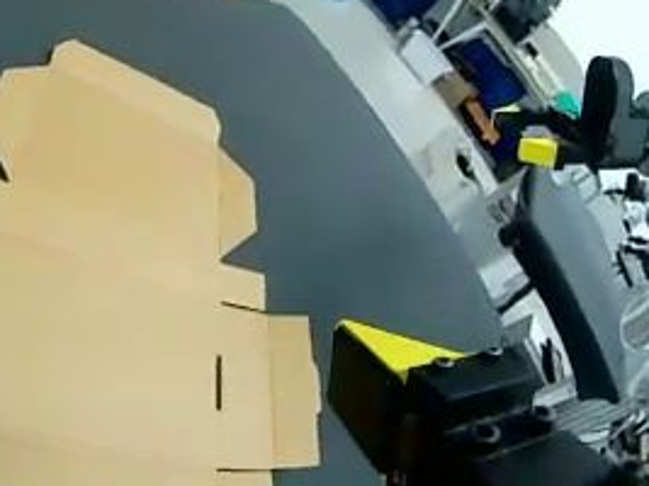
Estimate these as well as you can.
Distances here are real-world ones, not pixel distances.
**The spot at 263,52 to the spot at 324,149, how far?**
approximately 168 millimeters

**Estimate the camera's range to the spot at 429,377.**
approximately 91 millimeters

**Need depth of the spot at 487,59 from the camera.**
approximately 4151 millimeters

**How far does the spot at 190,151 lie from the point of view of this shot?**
approximately 470 millimeters

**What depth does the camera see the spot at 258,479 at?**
approximately 364 millimeters

